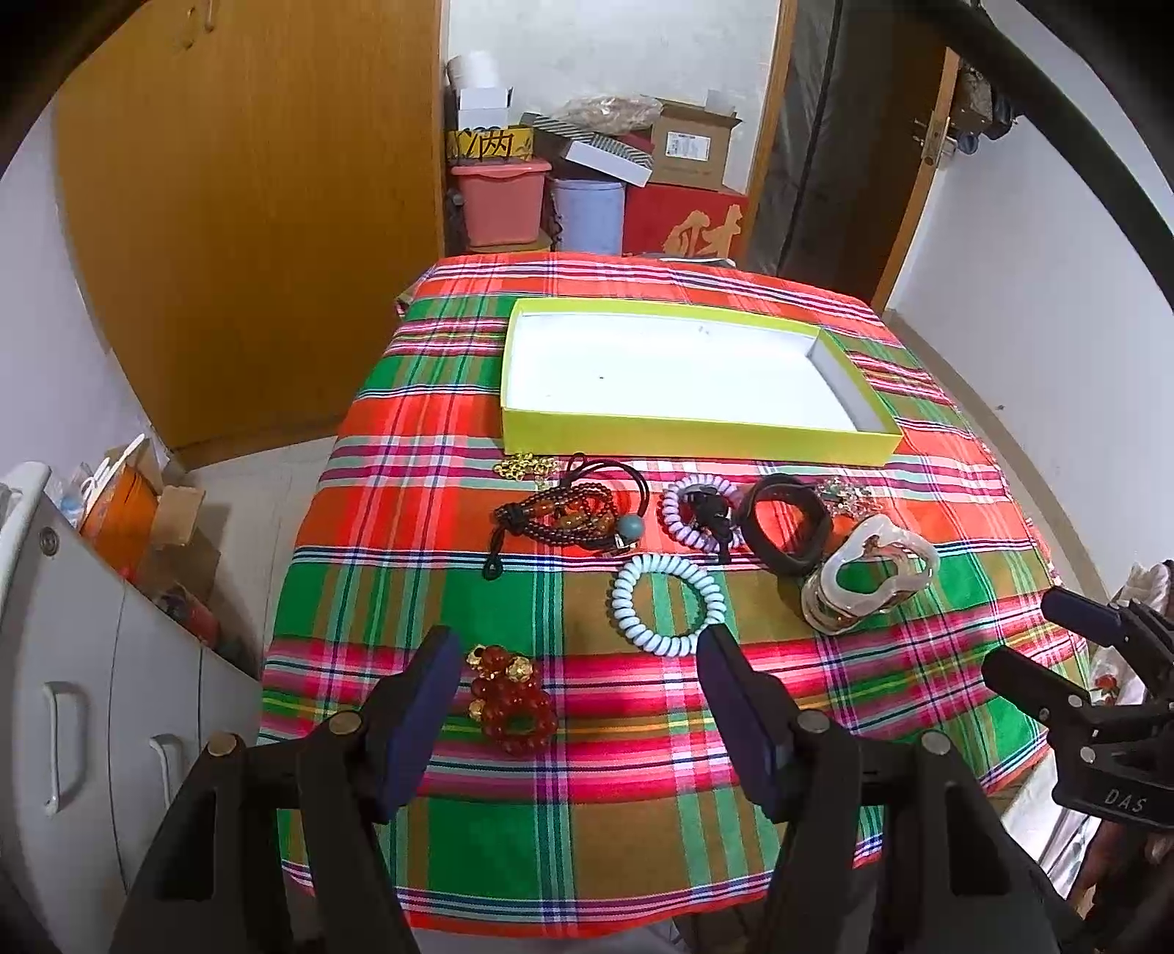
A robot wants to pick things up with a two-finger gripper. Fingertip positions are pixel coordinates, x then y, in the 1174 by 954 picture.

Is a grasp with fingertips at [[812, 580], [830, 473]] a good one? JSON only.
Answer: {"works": false, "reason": "finger_hits_object"}

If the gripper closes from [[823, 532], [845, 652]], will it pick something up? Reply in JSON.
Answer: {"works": true}

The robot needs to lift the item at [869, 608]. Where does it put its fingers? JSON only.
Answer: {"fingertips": [[838, 531], [891, 631]]}

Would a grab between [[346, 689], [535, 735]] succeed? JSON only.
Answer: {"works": false, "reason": "slips"}

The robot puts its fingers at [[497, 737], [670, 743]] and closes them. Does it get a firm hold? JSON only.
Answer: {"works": false, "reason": "slips"}

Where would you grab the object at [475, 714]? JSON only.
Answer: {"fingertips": [[422, 682], [612, 703]]}

